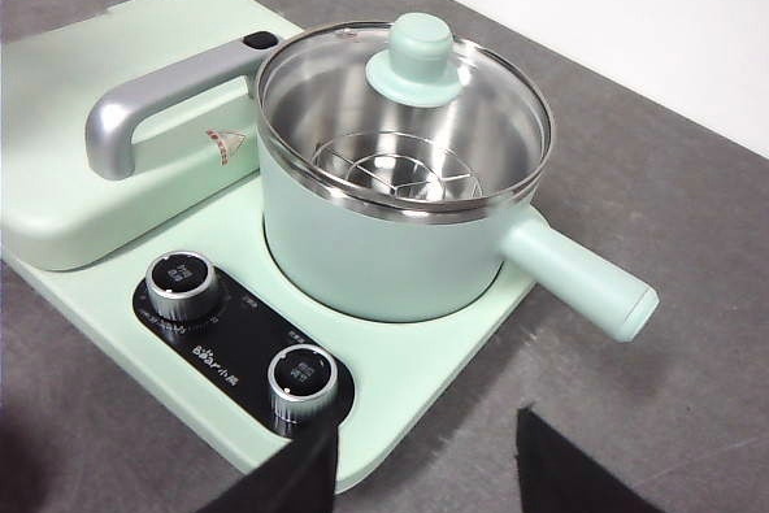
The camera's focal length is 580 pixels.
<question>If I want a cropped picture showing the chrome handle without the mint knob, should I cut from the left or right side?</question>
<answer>right</answer>
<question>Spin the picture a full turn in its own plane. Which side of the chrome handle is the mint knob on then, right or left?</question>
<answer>right</answer>
